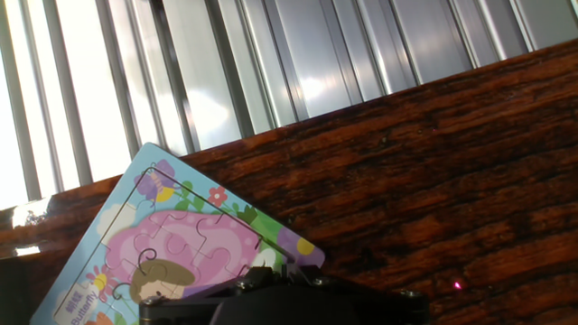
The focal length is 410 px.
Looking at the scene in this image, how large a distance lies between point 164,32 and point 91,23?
0.057m

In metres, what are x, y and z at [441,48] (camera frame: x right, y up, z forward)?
(0.103, 0.076, 0.283)

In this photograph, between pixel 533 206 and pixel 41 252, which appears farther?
pixel 41 252

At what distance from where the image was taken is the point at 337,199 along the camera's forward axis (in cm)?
27.5

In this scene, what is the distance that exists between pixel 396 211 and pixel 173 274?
0.153m

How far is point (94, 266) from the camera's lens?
27.7cm

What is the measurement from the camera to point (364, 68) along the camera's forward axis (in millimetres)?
286

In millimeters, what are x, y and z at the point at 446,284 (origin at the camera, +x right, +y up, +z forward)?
(99, -81, 263)

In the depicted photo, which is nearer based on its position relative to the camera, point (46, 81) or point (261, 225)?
point (261, 225)

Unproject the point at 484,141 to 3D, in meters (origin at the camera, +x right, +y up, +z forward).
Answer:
(0.128, 0.012, 0.272)

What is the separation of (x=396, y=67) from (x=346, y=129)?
56mm

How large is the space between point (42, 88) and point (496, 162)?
0.326m

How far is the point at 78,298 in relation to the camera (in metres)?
0.276

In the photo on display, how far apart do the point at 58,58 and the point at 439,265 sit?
309mm

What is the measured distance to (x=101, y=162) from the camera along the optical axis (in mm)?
293

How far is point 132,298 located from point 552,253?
0.274 m

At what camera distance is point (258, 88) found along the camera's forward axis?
11.44 inches

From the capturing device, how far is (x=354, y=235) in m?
0.271

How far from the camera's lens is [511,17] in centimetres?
28.2

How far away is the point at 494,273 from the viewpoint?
0.261 m

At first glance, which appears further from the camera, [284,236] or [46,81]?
[46,81]
